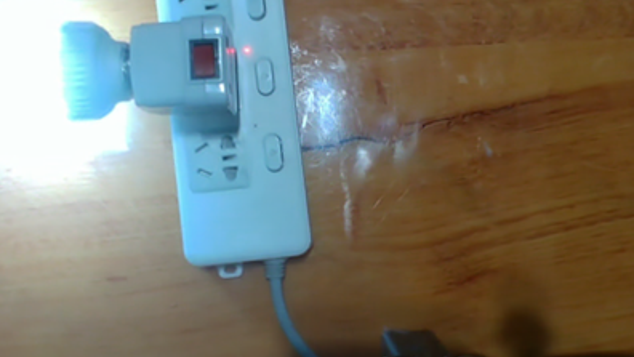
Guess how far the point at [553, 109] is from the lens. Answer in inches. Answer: Approx. 17 in
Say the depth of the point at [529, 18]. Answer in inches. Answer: Approx. 17 in
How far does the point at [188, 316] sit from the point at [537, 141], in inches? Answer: Approx. 9 in
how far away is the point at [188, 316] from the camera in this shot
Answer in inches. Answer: Approx. 17 in
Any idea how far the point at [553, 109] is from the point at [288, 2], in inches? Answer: Approx. 7 in
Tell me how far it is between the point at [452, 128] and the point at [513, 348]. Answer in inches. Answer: Approx. 5 in
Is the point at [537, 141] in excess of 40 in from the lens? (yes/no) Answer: No
